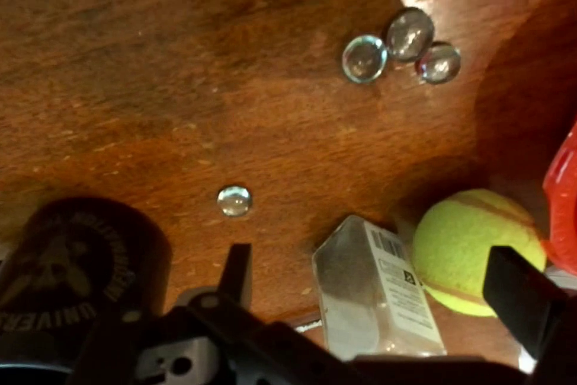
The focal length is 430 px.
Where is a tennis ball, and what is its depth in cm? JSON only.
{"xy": [465, 250], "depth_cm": 20.2}
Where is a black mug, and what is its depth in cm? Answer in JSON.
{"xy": [73, 277], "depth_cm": 18.3}
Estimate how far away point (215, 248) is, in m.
0.257
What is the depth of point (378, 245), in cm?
23.3
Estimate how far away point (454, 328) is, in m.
0.328
